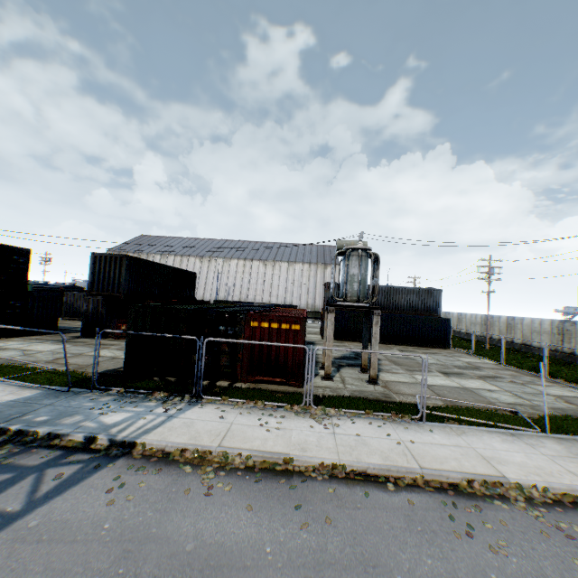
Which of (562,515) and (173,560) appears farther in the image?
(562,515)

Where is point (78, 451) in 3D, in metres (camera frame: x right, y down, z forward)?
(-4.95, 3.80, 6.78)

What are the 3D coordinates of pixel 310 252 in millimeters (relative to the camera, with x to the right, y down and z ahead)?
(4615, -7954, 62844)

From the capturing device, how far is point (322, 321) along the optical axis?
97.4ft

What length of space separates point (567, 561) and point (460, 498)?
1.64m

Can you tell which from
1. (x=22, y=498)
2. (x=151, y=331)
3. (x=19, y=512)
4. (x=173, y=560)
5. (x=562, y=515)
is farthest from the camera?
(x=151, y=331)

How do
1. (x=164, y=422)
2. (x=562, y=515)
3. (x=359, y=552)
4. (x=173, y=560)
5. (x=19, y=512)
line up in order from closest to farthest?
(x=173, y=560) → (x=359, y=552) → (x=19, y=512) → (x=562, y=515) → (x=164, y=422)

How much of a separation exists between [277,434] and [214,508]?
9.23 feet

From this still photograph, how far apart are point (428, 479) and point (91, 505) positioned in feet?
22.4

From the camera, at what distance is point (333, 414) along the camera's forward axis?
30.6 ft

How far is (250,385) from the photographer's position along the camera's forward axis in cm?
1215

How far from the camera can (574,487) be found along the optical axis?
636 cm

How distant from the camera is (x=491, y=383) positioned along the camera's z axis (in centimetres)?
1541

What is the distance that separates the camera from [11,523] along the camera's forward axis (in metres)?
4.62

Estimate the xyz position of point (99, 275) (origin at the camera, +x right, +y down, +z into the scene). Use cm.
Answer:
(-1287, -95, 1966)

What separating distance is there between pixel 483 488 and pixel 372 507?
282 centimetres

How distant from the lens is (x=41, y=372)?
1167 cm

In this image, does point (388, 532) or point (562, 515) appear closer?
point (388, 532)

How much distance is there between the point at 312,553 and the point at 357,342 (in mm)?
24676

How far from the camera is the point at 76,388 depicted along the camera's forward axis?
10.3 metres

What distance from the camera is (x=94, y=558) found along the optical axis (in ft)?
13.5

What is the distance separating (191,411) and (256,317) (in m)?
4.59

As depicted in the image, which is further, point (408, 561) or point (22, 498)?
point (22, 498)
